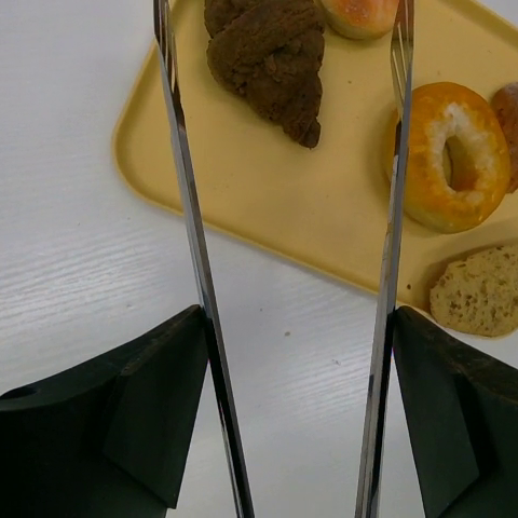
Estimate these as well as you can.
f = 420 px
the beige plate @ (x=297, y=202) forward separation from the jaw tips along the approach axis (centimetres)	12.4
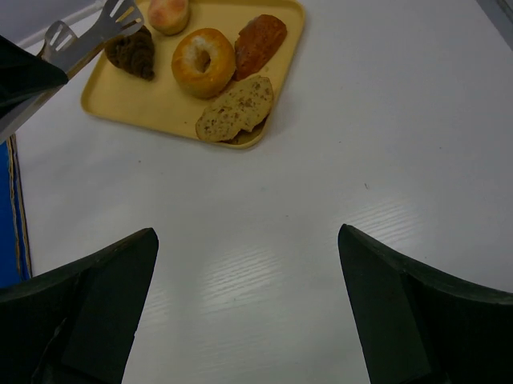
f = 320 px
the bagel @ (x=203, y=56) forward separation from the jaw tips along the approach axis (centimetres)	31.6
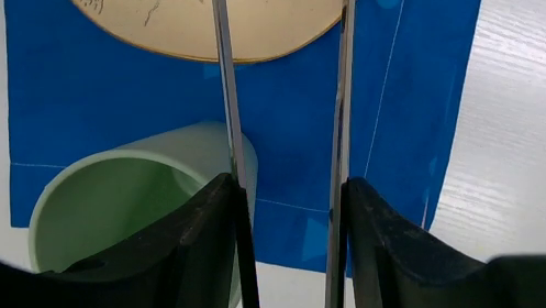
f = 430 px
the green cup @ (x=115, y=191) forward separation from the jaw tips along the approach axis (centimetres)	3.1
